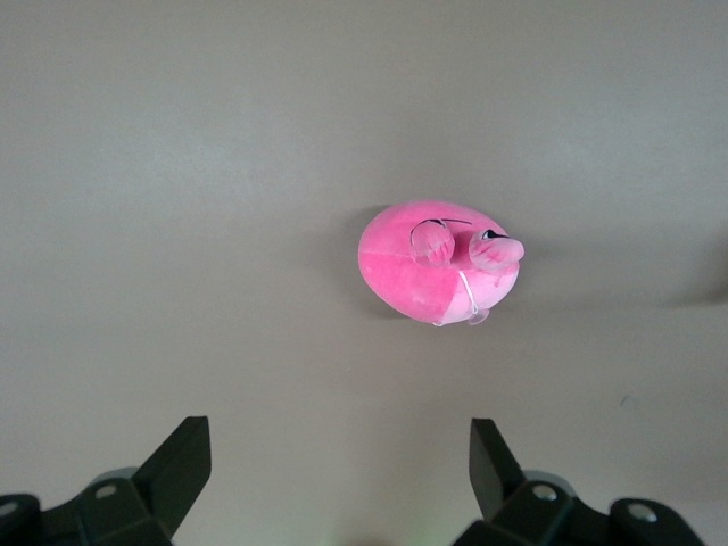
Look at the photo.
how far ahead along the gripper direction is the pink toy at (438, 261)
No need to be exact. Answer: 0.27 m
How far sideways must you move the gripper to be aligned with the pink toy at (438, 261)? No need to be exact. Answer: Right 0.08 m
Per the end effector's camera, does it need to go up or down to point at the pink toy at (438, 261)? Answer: Up
